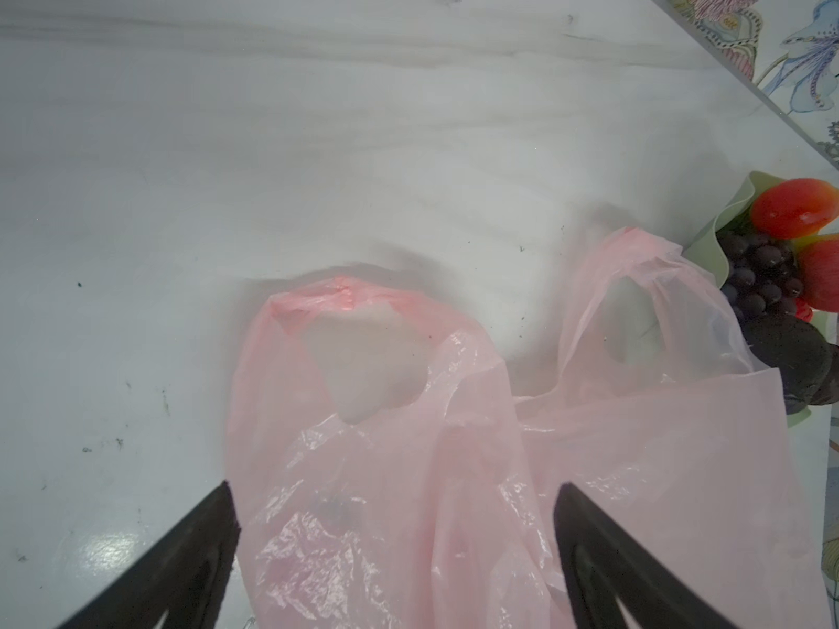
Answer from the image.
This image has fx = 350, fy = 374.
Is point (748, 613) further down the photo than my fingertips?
Yes.

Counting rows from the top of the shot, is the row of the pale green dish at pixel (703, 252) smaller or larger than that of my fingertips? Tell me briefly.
The row number is smaller for the pale green dish at pixel (703, 252).

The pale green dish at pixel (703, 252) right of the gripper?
Yes.

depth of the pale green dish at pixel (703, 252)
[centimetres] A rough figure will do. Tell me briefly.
About 31 centimeters from the camera.

